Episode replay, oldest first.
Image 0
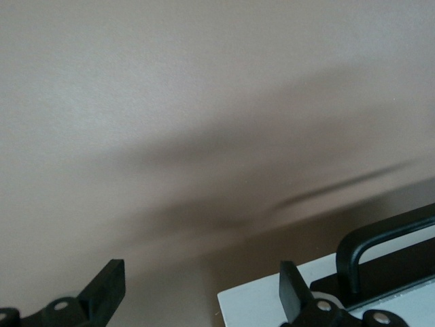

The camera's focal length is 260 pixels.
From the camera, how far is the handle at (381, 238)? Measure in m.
0.150
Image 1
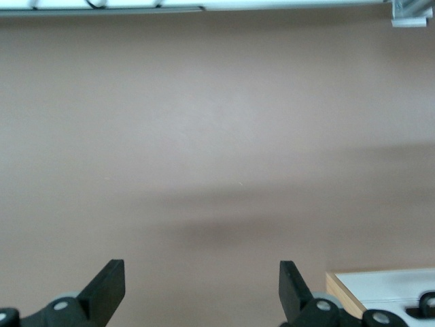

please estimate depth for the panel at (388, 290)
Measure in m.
0.473
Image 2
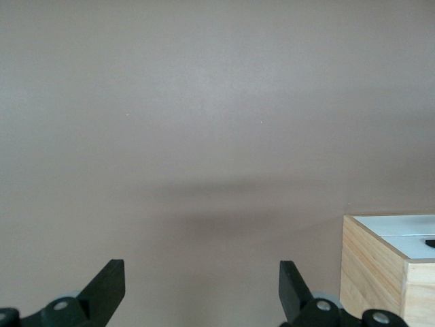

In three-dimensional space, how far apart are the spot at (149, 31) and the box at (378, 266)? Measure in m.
0.585
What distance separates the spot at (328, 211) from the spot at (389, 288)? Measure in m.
0.183
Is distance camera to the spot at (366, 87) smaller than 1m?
Yes
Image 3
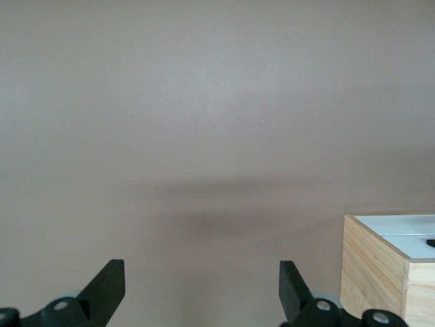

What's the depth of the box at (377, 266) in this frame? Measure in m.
0.436
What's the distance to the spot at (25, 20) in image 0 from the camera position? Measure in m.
0.218
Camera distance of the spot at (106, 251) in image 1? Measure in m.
0.536
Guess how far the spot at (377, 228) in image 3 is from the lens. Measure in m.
0.478
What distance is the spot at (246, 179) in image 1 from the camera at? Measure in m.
0.536
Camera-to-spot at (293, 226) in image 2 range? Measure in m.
0.560
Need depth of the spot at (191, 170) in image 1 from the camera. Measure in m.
0.531
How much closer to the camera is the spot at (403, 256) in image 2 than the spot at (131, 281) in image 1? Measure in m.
0.163
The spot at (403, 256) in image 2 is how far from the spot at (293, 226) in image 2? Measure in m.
0.212
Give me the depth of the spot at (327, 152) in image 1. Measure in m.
0.538
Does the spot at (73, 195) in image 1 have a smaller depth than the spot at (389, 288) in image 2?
No
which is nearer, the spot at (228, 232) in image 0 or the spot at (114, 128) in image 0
spot at (114, 128) in image 0
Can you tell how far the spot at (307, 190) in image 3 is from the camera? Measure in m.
0.549
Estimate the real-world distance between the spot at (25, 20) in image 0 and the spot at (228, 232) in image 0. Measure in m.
0.269
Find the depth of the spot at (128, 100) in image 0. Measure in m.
0.246
